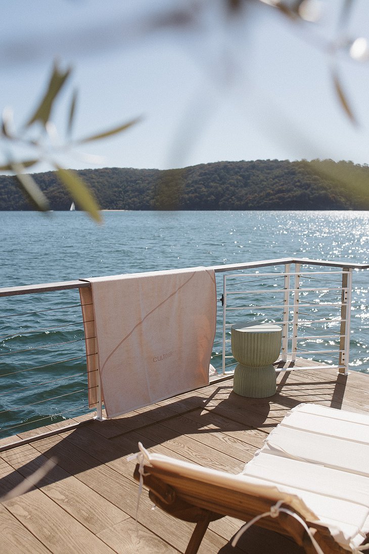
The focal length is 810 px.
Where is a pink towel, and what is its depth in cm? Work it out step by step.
Location: (150, 335)
Opposite edges: (104, 403), (196, 267)
Apparent size = sqrt((196 - 104)^2 + (403 - 267)^2) = 164 px
Actual size: about 100.4 cm
Depth = focal length * actual size / apparent size = 810 * 100.4 / 164 = 495.9 cm
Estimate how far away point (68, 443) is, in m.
4.49
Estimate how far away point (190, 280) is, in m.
5.13
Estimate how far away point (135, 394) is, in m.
4.90
